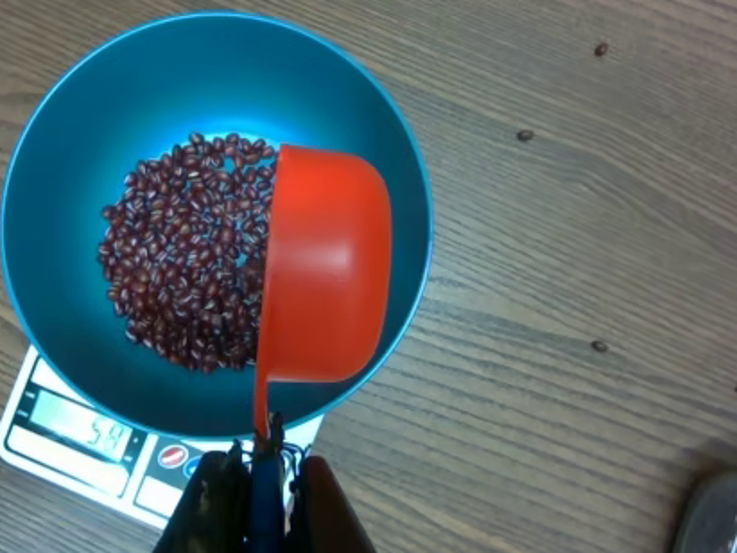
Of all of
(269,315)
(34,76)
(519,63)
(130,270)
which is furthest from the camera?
(519,63)

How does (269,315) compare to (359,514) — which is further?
(359,514)

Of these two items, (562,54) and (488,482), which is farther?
(562,54)

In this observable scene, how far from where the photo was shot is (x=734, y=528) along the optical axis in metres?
0.290

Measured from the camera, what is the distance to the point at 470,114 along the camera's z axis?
0.347 metres

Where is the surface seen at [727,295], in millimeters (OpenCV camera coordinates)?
(201, 11, 361)

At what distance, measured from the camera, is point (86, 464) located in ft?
0.917

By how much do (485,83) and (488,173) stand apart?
0.053 meters

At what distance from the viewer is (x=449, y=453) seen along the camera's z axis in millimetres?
327

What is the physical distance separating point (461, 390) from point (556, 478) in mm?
70

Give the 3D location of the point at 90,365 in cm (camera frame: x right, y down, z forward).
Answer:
(-11.3, 3.6, 22.3)

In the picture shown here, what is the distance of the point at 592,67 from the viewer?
36.2 centimetres

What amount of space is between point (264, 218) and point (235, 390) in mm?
83

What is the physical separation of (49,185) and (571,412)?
29.1 cm

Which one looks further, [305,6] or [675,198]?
[675,198]

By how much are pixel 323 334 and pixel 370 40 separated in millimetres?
257

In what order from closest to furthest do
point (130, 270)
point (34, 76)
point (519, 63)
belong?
point (130, 270), point (34, 76), point (519, 63)

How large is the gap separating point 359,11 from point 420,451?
0.253 meters

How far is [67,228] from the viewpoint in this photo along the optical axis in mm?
244

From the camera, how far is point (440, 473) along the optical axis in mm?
325

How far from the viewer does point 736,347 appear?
35.9 cm

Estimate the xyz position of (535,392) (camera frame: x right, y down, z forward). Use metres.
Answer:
(0.090, 0.064, 0.338)

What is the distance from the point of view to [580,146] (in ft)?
1.167
